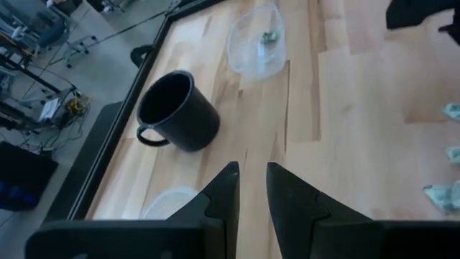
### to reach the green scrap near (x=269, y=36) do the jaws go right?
Yes.

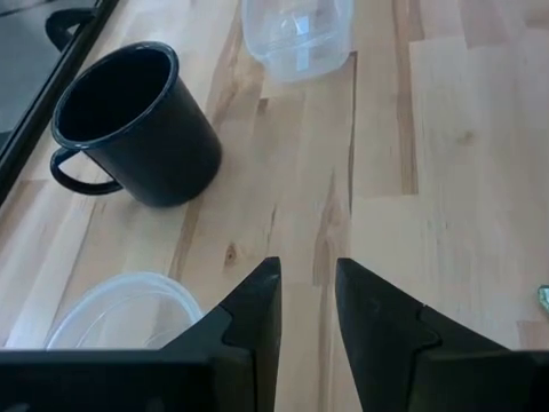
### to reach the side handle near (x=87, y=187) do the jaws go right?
No.

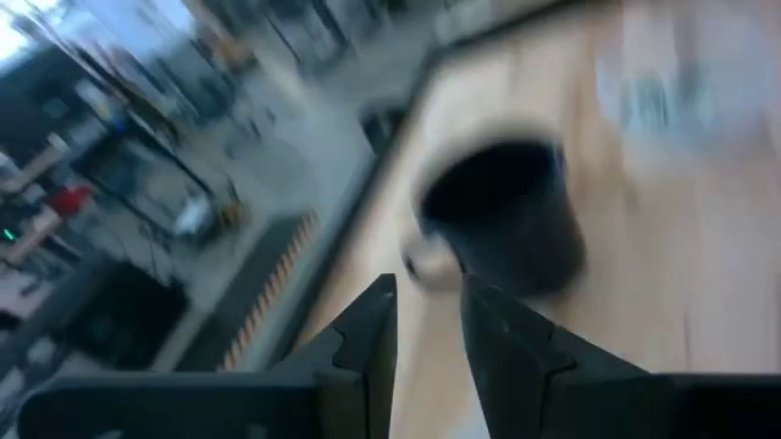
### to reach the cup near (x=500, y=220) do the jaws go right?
Yes.

